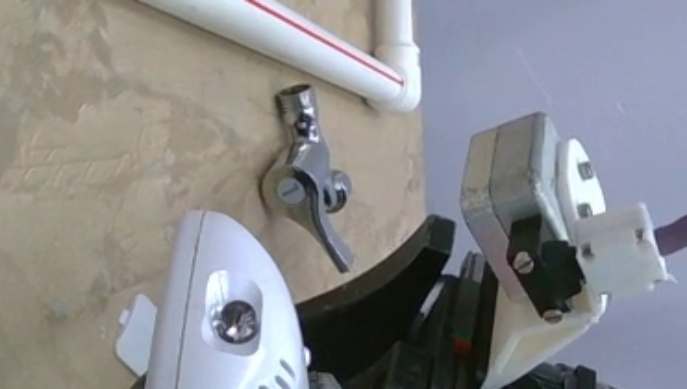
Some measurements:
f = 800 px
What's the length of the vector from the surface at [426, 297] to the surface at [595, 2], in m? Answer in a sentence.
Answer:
The surface at [426, 297] and the surface at [595, 2] are 0.542 m apart.
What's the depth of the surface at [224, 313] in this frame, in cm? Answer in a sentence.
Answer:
The camera is separated from the surface at [224, 313] by 10.8 cm.
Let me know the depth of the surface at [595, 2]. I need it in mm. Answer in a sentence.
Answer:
In camera coordinates, the surface at [595, 2] has a depth of 742 mm.
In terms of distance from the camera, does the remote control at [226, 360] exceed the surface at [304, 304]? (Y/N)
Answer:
N
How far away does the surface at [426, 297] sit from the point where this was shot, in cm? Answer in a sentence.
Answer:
Measured from the camera, the surface at [426, 297] is 28.0 cm away.
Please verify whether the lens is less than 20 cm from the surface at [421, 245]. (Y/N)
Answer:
N
